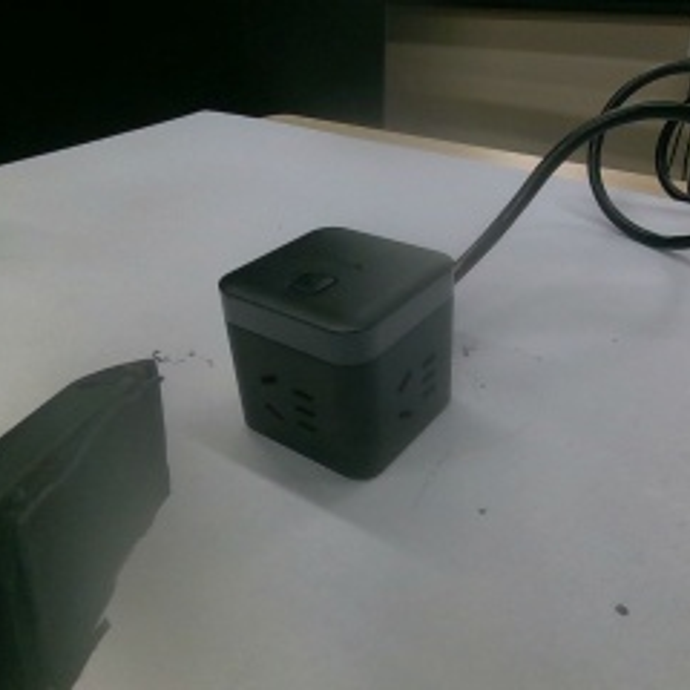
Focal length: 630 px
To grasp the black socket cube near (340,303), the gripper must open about 7.3 cm.
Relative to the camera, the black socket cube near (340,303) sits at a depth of 18.1 cm.
